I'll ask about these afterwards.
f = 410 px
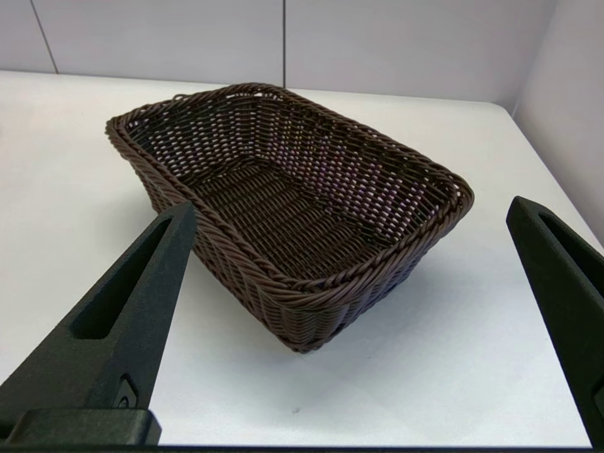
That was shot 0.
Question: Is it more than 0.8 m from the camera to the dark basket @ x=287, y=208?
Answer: no

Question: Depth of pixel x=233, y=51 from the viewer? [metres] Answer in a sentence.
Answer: The depth is 0.656 m.

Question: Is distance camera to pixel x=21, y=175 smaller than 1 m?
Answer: yes

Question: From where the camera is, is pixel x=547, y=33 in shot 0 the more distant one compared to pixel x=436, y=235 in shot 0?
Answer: yes

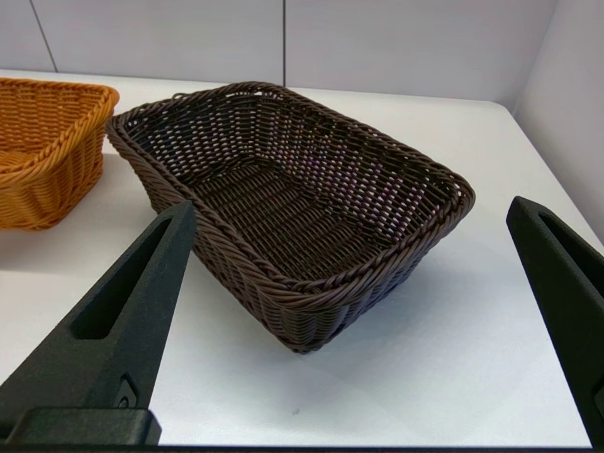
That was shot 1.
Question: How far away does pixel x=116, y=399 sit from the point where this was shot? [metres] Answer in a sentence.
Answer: It's roughly 0.076 m from the lens.

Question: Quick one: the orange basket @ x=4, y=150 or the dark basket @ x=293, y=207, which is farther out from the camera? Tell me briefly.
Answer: The orange basket.

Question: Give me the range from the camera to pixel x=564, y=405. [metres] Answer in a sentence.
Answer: That's 0.255 m.

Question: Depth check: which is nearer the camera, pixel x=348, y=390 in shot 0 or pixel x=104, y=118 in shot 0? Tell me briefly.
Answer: Pixel x=348, y=390 in shot 0, it seems.

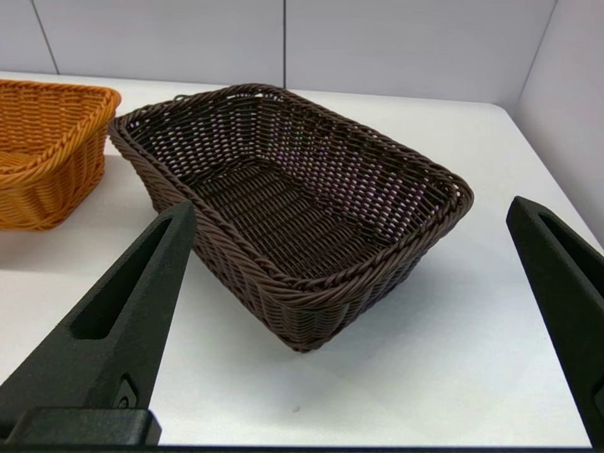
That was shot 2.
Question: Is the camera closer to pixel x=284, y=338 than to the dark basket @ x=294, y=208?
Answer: yes

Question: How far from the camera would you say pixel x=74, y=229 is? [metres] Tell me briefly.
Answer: Roughly 0.388 m from the viewpoint.

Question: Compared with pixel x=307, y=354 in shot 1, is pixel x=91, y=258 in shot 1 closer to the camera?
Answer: no

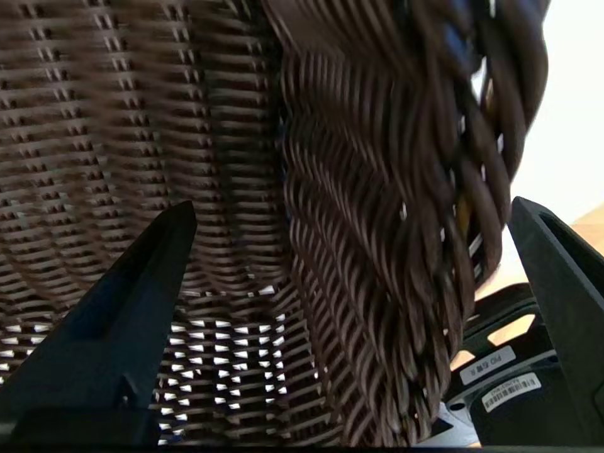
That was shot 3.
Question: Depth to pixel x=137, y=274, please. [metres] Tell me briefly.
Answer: Somewhere near 0.095 m.

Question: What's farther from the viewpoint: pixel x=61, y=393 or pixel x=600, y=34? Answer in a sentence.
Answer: Pixel x=600, y=34 is further.

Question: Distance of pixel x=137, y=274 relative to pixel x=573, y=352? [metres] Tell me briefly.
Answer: Close to 0.102 m.

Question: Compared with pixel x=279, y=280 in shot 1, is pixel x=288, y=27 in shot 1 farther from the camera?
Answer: yes

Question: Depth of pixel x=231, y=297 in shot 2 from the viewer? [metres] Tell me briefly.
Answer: 0.325 m or so.

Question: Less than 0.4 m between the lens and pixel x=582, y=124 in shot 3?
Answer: yes

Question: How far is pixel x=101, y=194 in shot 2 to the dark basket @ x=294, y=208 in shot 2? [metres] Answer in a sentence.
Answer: It comes to 0.207 m.

